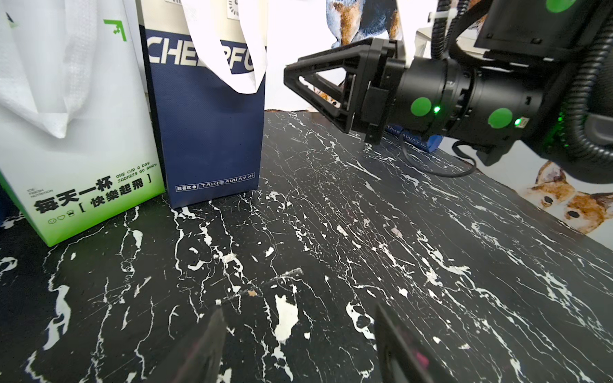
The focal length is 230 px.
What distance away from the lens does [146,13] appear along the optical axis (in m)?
0.184

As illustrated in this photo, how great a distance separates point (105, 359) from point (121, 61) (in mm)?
236

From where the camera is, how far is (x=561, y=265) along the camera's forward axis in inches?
15.34

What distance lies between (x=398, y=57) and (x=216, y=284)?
0.251 meters

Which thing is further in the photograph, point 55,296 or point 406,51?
point 55,296

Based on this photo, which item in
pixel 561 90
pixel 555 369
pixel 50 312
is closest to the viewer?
pixel 561 90

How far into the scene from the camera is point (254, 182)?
1.093 feet

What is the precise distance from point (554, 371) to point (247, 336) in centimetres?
31.8

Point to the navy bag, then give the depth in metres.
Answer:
(208, 128), 0.250 metres

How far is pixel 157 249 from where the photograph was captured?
0.247m

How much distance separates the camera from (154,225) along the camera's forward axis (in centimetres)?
26.8

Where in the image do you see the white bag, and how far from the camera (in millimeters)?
[69,146], 196 millimeters

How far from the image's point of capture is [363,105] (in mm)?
186

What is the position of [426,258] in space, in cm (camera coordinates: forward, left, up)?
(33.1, -17.0, -8.9)

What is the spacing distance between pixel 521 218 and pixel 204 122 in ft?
2.007

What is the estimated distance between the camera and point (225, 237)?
10.94 inches

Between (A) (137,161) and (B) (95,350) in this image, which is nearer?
(B) (95,350)

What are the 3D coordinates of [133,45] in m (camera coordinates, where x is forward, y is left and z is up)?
(0.207, 0.162, 0.128)

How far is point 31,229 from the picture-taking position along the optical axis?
0.753ft
